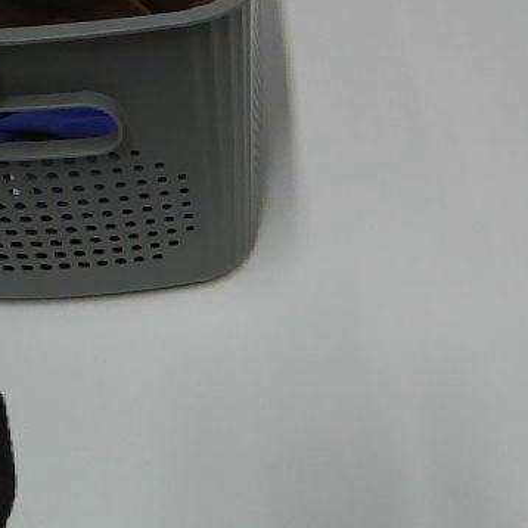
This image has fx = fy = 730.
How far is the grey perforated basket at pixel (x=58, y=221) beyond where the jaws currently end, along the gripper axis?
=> 10.4 in.
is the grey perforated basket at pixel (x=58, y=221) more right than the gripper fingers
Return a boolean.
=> false
